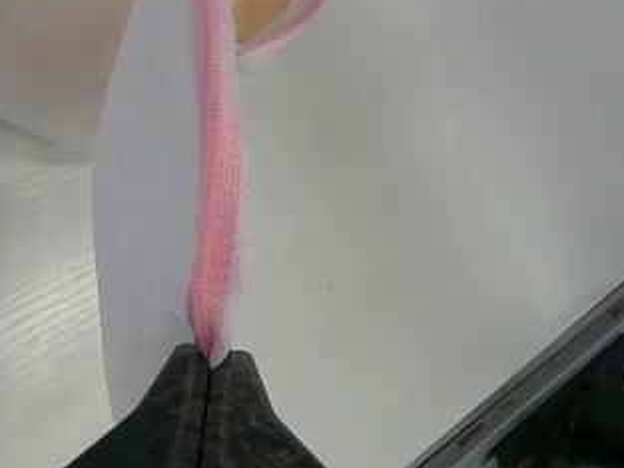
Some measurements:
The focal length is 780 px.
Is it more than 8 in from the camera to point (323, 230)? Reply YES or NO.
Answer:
YES.
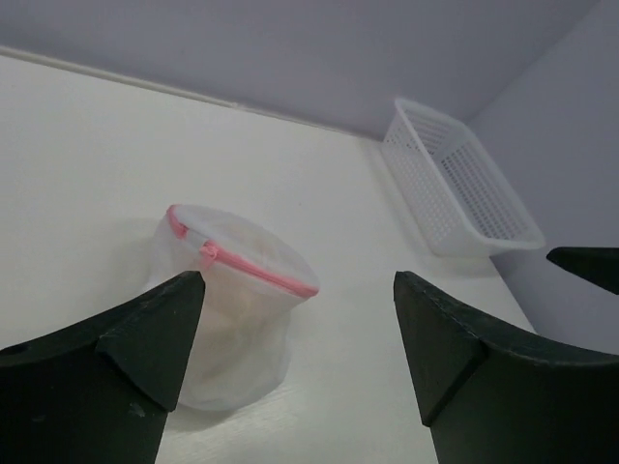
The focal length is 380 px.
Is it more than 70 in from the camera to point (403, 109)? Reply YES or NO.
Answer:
NO.
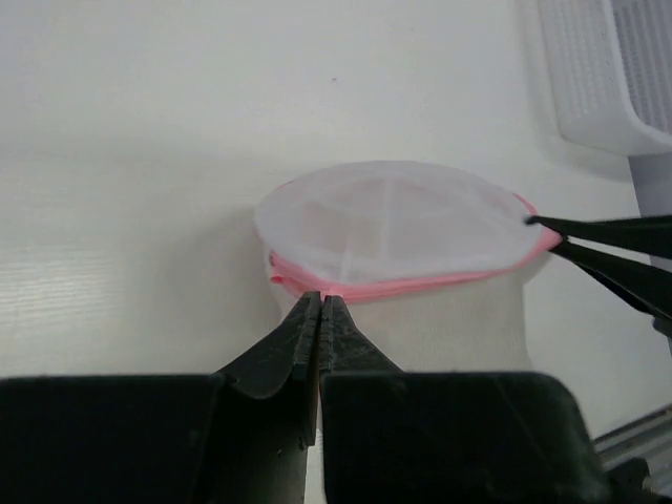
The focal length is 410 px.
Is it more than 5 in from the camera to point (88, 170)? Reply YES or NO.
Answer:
YES.
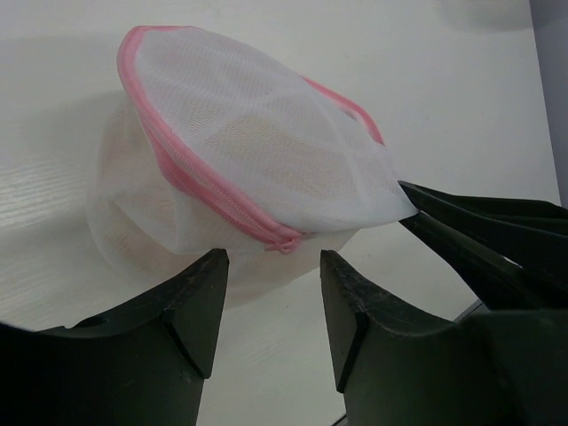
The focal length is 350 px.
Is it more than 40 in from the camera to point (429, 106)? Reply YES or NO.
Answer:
NO.
